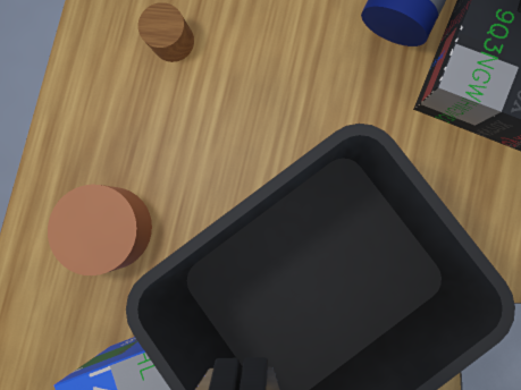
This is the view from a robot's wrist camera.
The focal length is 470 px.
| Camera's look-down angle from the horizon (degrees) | 84 degrees |
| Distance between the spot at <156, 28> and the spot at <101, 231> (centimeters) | 12.4 centimetres |
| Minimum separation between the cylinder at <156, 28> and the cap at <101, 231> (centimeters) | 8.7 centimetres |
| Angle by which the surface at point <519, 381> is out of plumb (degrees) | 90 degrees |
